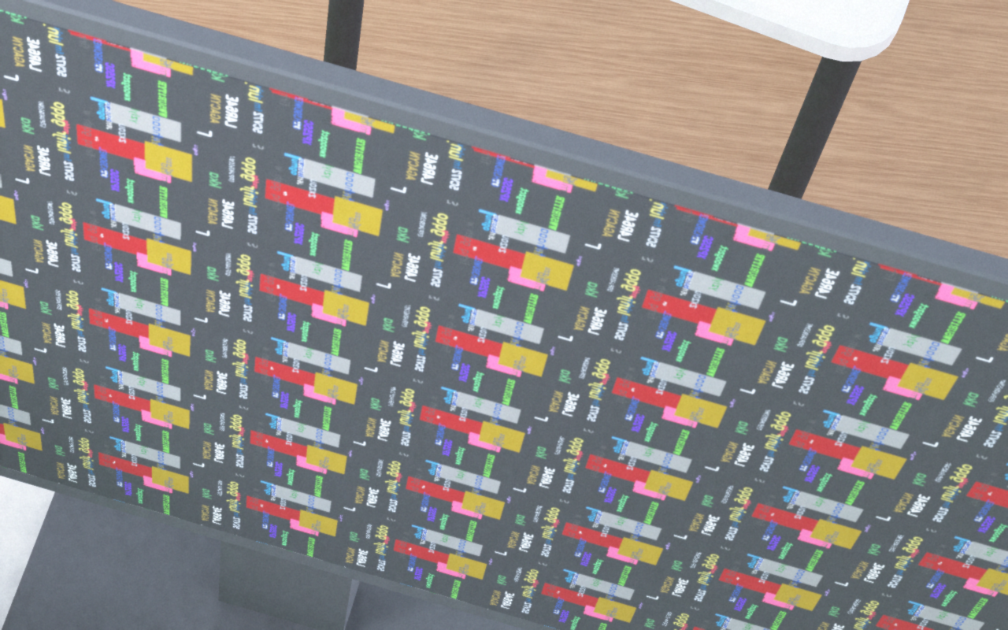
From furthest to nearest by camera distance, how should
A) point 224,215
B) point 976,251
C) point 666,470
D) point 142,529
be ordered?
point 142,529 > point 666,470 > point 224,215 > point 976,251

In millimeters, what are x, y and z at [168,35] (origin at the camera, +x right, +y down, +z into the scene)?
(-91, -76, 679)

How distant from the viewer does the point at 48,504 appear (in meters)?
1.083

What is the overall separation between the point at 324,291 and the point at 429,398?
6.4 cm

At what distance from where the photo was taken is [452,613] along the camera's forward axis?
107.1cm

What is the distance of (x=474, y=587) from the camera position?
95.0 centimetres

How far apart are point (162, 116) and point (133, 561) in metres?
0.392

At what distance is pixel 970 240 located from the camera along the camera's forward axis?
2.257m

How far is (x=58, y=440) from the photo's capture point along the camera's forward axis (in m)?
0.933

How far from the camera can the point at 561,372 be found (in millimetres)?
783

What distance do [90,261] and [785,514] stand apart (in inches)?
9.54

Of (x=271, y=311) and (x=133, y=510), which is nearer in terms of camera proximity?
(x=271, y=311)

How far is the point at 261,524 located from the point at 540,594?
0.110 meters

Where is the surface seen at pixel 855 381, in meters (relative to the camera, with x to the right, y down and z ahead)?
(0.104, 0.020, 0.740)

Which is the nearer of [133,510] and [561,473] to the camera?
[561,473]

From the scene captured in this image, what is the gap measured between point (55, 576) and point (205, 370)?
0.246 metres

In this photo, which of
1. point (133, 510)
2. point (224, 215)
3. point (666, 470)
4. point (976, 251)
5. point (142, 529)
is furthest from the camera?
point (142, 529)

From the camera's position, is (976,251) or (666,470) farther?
(666,470)

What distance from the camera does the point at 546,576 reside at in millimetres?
923

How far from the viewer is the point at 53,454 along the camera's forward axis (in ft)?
3.102

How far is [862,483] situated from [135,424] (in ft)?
0.886

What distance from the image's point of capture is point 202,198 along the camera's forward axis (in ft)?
2.451

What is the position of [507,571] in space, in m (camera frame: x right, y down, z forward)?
(0.001, 0.095, 0.929)
